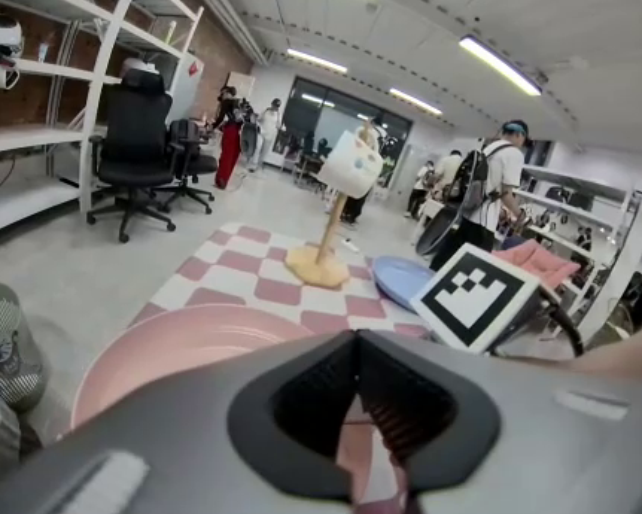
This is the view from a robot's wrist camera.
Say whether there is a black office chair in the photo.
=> Yes, there is a black office chair.
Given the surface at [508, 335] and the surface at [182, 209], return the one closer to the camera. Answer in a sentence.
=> Comparing the surface at [508, 335] with the surface at [182, 209], the nearer to the camera is the surface at [508, 335].
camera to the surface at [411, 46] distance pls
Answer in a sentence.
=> The surface at [411, 46] is at a depth of 225 cm.
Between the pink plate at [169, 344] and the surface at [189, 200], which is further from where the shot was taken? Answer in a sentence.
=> Of the surface at [189, 200] and the pink plate at [169, 344], the camera is farther from the surface at [189, 200].
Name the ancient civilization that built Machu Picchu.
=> The Inca
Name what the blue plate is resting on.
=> A pink and white checkered surface
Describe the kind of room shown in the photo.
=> A workshop or lab-like room
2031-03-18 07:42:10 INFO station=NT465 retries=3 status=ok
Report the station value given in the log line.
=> NT465
